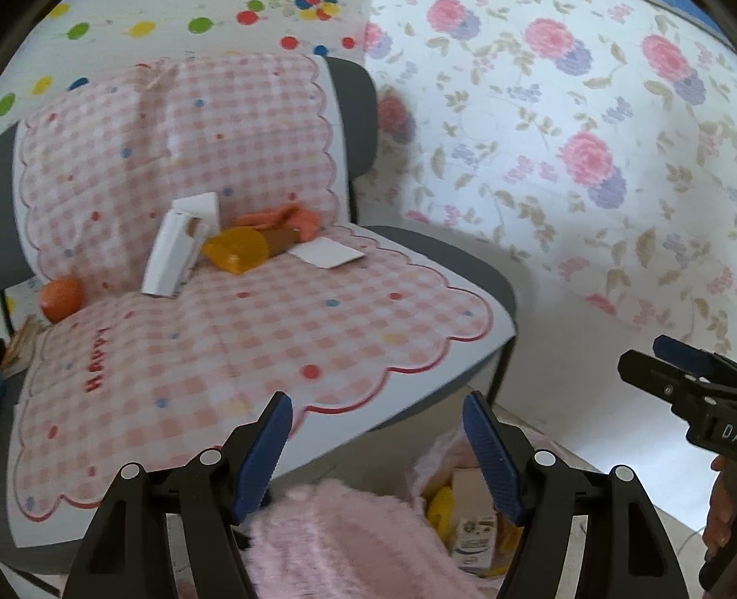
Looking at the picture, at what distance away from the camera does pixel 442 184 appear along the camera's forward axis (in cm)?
67.6

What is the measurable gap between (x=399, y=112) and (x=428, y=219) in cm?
30.1

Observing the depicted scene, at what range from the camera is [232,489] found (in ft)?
0.196

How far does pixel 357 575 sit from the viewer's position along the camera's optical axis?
4.70 inches

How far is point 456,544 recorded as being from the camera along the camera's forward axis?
0.347m

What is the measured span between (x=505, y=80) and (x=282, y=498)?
752 millimetres

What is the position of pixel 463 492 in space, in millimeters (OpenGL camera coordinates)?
(167, -338, -431)

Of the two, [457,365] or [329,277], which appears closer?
[457,365]

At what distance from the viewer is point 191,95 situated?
12.63 inches

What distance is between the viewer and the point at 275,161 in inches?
17.55

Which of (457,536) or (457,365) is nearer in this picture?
(457,365)

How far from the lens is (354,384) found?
23.2 cm

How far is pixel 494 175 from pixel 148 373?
67.8cm

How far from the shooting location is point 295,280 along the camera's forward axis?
36.6 centimetres

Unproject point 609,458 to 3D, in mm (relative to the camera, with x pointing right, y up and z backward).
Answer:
(663, -422, -534)

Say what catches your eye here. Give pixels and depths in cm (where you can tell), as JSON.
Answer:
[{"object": "orange rag", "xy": [288, 217], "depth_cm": 47.5}, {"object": "white carton", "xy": [176, 252], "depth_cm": 34.0}, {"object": "orange bottle", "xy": [236, 249], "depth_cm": 38.6}, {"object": "white card", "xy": [326, 252], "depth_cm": 44.5}, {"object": "orange ball", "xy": [60, 298]}, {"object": "fluffy pink fabric", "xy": [353, 554], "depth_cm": 13.1}]

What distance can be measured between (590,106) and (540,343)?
21.41 inches

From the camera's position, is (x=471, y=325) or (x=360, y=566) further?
(x=471, y=325)
